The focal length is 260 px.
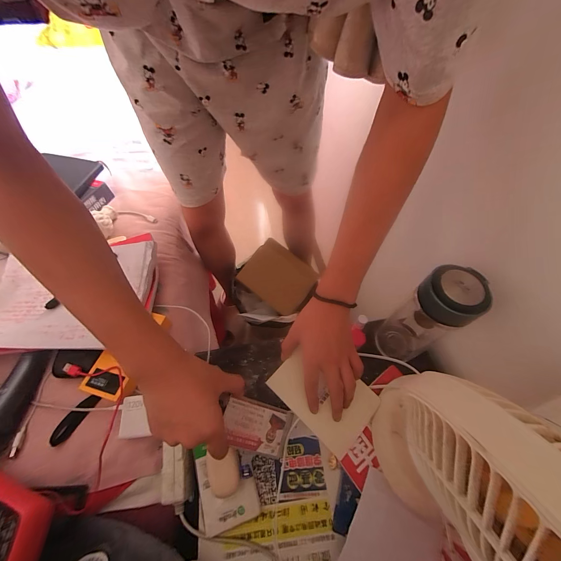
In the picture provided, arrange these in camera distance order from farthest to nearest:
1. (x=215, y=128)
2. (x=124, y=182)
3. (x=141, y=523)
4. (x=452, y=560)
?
(x=124, y=182), (x=215, y=128), (x=141, y=523), (x=452, y=560)

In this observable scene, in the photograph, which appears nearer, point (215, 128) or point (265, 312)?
point (215, 128)

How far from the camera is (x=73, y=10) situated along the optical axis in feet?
0.638

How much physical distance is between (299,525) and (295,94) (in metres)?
0.635

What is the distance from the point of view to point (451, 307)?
0.990 feet

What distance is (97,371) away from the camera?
41.2cm

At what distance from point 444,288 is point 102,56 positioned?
6.166ft

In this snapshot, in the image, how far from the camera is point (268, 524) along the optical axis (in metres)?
0.341

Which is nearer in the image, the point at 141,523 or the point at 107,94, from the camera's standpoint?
the point at 141,523

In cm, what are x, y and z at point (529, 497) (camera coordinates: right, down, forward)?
(11.2, 9.8, 11.7)

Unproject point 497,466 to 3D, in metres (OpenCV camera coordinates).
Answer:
(0.109, 0.093, 0.130)

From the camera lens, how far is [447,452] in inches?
6.46

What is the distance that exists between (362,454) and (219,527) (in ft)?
0.675

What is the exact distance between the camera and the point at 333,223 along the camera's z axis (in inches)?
32.50

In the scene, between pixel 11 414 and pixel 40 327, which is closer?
pixel 11 414

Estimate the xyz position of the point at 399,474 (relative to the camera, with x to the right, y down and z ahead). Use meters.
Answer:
(0.158, 0.258, 0.345)

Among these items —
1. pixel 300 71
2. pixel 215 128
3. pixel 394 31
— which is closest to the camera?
pixel 394 31

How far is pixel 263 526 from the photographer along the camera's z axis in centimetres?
33.9

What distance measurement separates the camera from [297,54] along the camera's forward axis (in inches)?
15.51

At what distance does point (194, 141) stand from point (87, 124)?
1270mm

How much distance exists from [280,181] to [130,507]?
612 millimetres

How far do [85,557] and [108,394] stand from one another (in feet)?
0.588

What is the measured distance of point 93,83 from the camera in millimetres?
1303
